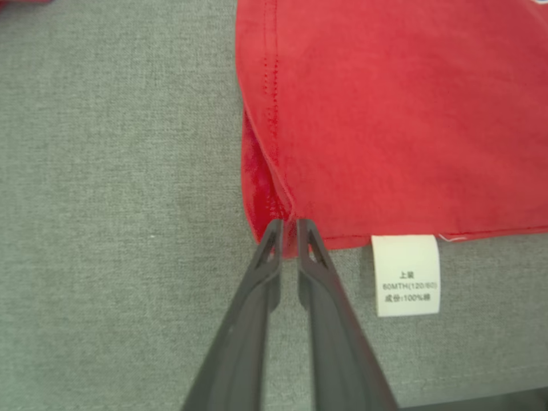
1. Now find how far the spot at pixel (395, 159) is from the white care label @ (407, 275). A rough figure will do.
Approx. 2 inches
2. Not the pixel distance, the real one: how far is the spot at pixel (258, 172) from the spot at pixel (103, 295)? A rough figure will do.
Approx. 3 inches
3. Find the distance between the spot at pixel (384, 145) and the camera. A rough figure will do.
Approx. 5 inches
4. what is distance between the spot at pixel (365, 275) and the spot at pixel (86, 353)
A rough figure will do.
Approx. 5 inches
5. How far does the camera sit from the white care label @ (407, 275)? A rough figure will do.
Approx. 4 inches
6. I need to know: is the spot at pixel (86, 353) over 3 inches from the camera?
Yes
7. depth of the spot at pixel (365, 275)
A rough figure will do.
Approx. 5 inches
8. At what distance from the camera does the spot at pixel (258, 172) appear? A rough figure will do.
Approx. 4 inches
